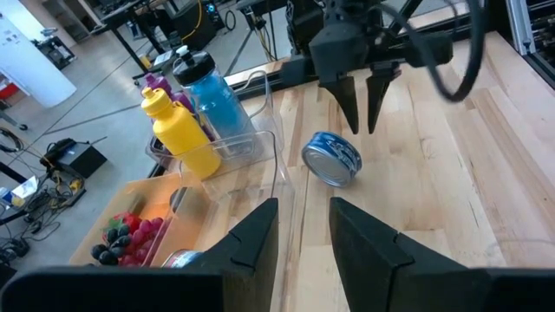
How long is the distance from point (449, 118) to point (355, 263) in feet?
1.451

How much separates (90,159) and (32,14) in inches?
170.43

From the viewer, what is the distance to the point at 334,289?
324mm

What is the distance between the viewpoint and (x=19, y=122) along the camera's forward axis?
4987 millimetres

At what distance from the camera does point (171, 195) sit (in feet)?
1.773

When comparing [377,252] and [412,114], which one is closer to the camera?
[377,252]

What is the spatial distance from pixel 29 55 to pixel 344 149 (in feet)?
20.198

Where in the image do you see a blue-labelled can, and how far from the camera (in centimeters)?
[332, 159], 37.5 centimeters

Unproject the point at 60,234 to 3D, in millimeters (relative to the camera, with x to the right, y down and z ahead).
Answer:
(-1848, 641, 2335)

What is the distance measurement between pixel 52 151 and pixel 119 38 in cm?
205.0

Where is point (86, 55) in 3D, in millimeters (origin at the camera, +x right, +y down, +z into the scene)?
(-4261, -2271, 6109)

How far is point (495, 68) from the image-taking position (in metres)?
0.477

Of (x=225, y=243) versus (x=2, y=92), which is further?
(x=2, y=92)

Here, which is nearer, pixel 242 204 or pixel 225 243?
pixel 225 243

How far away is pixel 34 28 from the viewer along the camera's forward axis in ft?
16.732

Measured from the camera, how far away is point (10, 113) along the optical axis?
496.8 centimetres

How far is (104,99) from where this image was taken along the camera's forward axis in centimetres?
460.5

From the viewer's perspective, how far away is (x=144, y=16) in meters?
4.464
